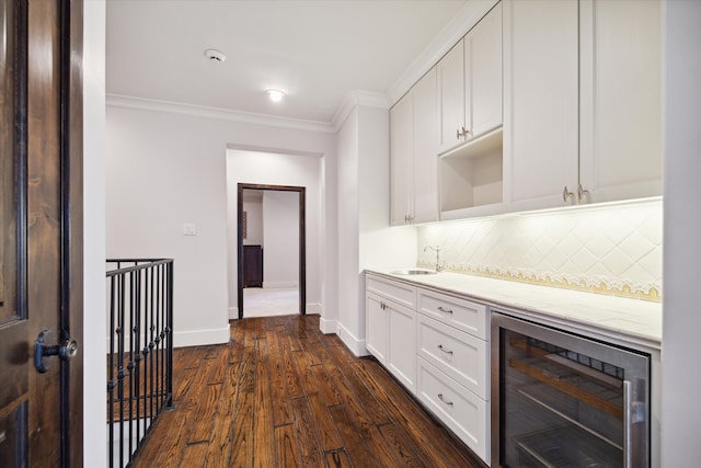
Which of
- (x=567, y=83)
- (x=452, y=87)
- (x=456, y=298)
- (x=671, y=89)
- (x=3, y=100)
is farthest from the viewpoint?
(x=452, y=87)

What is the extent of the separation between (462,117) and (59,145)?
201cm

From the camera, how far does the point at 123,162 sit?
315 cm

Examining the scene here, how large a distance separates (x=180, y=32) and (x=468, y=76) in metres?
1.98

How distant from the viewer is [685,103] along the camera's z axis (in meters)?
0.78

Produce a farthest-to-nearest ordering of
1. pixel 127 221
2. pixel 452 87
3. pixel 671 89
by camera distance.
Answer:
pixel 127 221 → pixel 452 87 → pixel 671 89

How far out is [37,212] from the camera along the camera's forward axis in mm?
693

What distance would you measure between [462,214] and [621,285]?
903mm

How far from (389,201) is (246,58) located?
174 centimetres

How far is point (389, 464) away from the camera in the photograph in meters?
1.56

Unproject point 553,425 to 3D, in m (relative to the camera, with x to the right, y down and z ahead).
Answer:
(0.79, 0.75, 1.20)

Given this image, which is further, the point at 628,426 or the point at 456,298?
the point at 456,298

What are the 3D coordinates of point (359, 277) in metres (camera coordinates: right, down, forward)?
(0.09, 0.43, 3.01)

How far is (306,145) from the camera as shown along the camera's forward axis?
3.74 meters

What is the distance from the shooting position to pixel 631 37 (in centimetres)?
114

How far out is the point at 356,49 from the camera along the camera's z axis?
235cm

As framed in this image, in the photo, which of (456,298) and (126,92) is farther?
(126,92)

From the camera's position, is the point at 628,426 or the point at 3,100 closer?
the point at 3,100

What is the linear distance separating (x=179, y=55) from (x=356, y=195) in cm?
184

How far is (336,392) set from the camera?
227 centimetres

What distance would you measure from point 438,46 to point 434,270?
1.81 m

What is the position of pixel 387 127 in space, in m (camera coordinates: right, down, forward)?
(0.37, -1.08, 3.14)

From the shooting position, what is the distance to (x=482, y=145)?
2.02m
